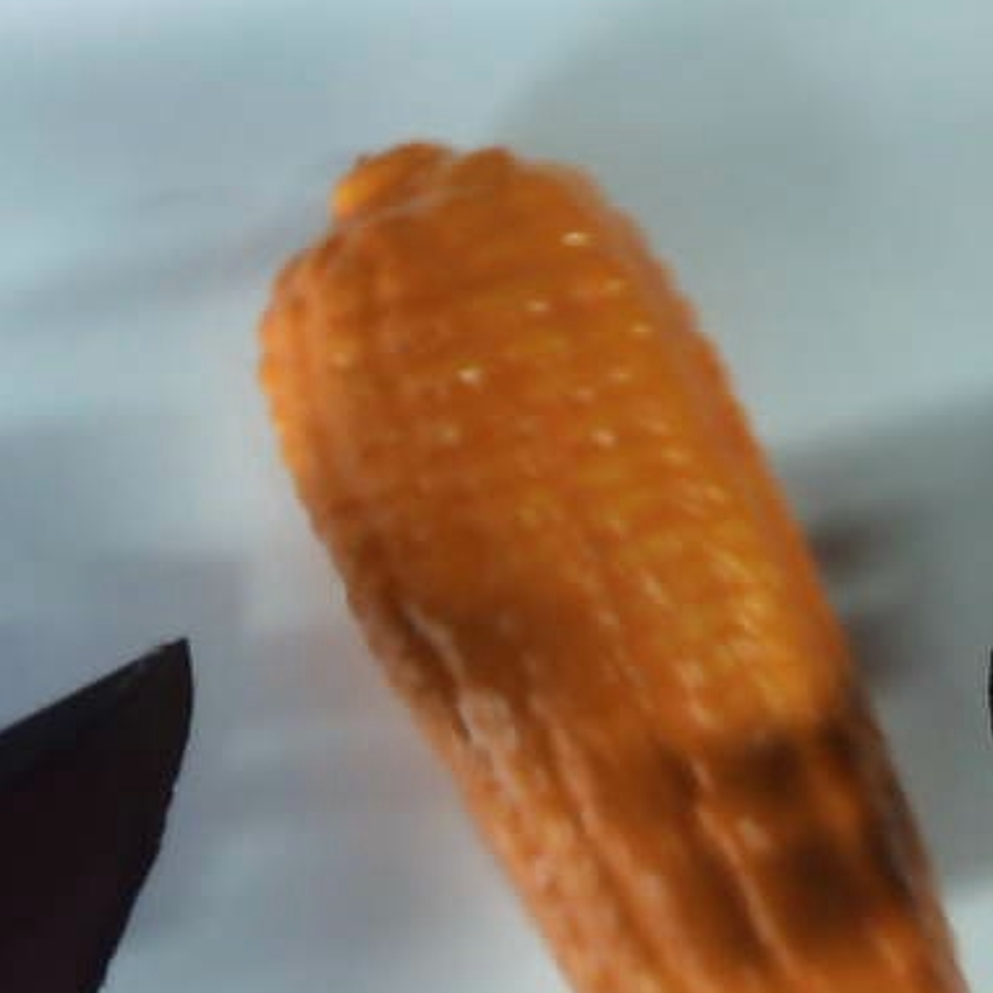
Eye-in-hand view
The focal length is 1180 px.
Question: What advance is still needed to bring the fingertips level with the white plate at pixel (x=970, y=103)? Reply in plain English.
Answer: To be level with the white plate at pixel (x=970, y=103), the gripper must still advance 0.074 metres.

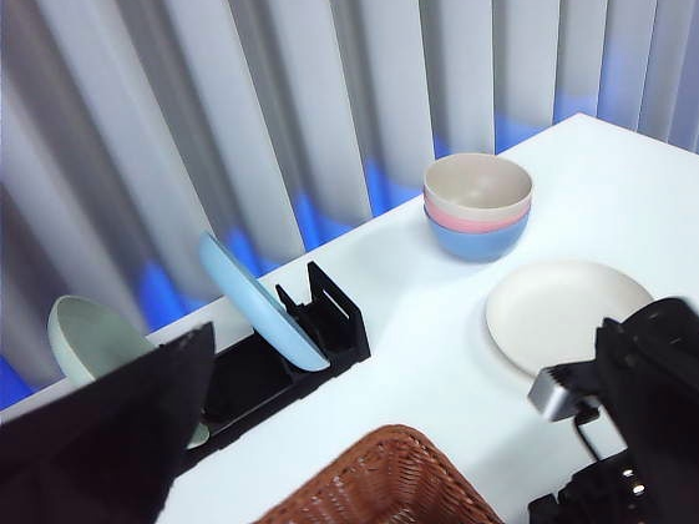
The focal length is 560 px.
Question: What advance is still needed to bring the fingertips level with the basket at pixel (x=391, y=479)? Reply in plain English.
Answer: To be level with the basket at pixel (x=391, y=479), the gripper must still advance 0.260 metres.

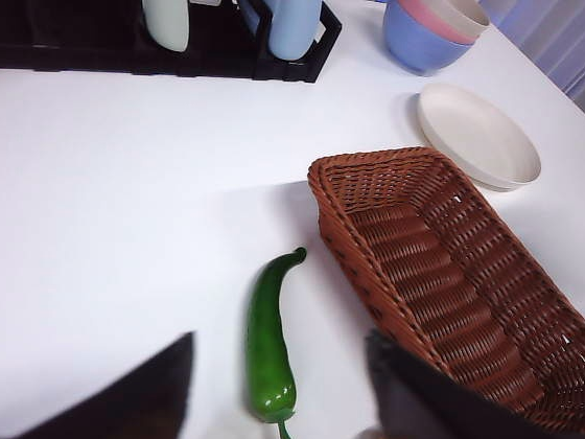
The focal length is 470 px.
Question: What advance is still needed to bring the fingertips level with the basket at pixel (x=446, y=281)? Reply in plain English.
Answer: To be level with the basket at pixel (x=446, y=281), the gripper must still advance 0.300 metres.

